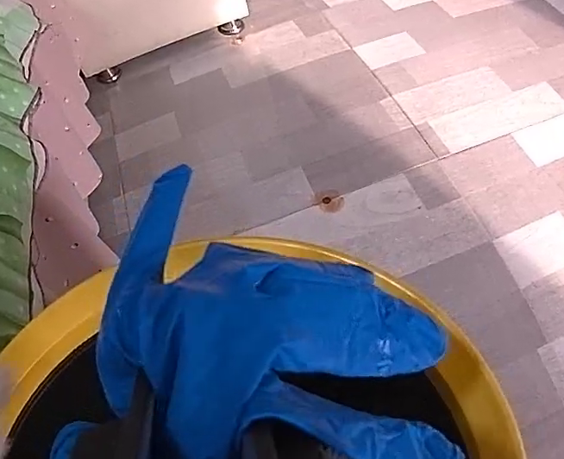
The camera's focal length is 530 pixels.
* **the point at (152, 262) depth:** 14 cm.
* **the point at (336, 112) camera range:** 108 cm.
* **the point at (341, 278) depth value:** 13 cm.
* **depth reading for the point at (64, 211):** 62 cm.
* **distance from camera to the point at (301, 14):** 134 cm.
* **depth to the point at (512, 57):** 110 cm.
